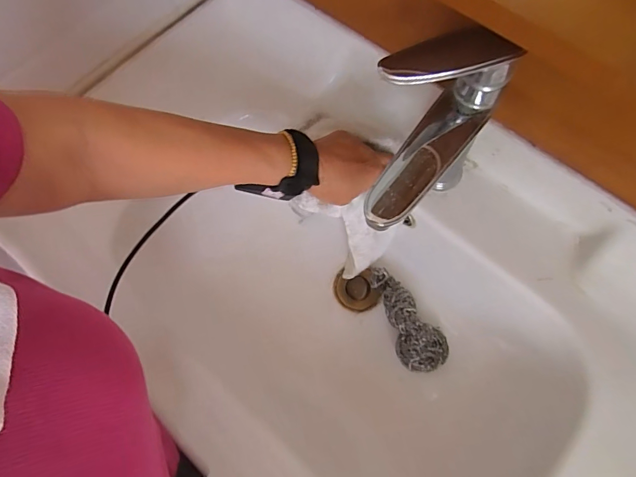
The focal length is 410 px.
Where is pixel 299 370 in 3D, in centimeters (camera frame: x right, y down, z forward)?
(-2.3, 16.2, 50.6)

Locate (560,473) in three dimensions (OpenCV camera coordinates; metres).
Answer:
(0.227, 0.220, 0.387)

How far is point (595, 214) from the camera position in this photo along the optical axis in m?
0.426

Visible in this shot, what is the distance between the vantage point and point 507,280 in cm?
47.1

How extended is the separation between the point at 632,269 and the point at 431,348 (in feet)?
0.739

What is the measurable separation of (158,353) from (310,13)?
437 millimetres

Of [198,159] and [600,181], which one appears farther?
[600,181]

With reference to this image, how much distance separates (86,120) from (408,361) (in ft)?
1.378

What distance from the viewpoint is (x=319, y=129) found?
492 mm

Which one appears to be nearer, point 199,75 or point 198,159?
point 198,159

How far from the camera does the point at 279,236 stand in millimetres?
590

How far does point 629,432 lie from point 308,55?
0.537m

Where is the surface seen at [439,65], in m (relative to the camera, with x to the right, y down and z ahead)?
(0.091, -0.130, 0.310)

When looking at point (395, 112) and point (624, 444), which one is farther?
point (395, 112)

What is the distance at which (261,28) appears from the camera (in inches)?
21.43

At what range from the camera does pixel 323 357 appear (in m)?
0.524

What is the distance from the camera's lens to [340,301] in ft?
1.893

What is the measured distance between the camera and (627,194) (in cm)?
39.9

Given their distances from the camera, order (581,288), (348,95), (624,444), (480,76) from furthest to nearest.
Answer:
(348,95), (581,288), (624,444), (480,76)

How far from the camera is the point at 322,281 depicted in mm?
585

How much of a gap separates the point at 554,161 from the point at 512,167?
0.146 ft

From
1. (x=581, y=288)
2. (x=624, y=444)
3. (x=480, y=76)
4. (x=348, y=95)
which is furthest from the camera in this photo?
(x=348, y=95)

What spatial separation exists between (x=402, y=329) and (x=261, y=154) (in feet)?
0.924
